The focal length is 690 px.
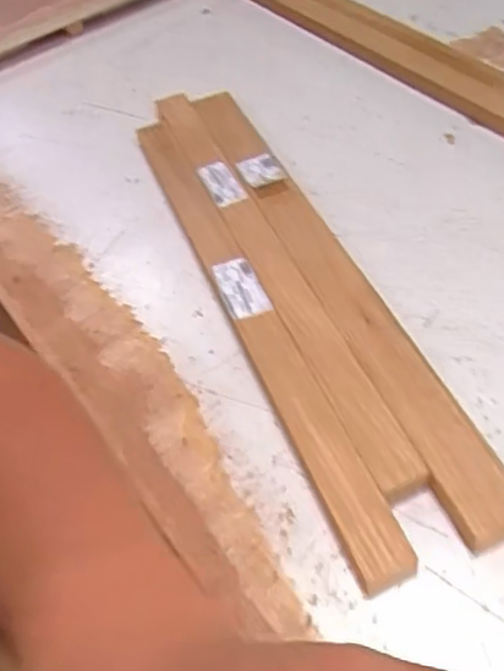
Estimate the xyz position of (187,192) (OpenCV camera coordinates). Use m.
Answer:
(-0.055, -0.124, 0.596)

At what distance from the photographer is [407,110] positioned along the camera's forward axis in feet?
2.14

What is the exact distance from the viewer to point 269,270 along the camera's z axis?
0.52 metres

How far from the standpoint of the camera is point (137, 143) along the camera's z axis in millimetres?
662

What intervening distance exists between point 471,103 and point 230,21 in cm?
34.2

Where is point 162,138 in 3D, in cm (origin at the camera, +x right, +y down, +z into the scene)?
(-8.5, -18.6, 64.6)

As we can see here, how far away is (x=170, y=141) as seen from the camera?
0.64m

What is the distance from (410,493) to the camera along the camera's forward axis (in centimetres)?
41.1

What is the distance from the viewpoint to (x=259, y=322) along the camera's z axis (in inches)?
19.51

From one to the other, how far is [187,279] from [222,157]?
13.4 centimetres

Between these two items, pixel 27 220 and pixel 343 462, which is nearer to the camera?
pixel 343 462

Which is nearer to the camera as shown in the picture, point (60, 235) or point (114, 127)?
point (60, 235)

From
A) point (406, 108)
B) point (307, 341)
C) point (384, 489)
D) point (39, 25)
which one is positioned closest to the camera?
point (384, 489)

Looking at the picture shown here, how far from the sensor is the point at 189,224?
575mm

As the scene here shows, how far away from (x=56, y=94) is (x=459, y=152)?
1.476 ft

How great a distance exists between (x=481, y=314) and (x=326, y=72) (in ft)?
1.19

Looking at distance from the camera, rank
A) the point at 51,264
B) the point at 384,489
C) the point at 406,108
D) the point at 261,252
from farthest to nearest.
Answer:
the point at 406,108 → the point at 51,264 → the point at 261,252 → the point at 384,489

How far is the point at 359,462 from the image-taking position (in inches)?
16.58

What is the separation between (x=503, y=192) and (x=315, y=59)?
29.4cm

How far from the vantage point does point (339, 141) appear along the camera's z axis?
64.2 centimetres

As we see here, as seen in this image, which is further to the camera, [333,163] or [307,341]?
[333,163]

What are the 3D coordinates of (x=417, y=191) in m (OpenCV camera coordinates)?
(0.144, -0.125, 0.585)

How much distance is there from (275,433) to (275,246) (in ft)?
0.51
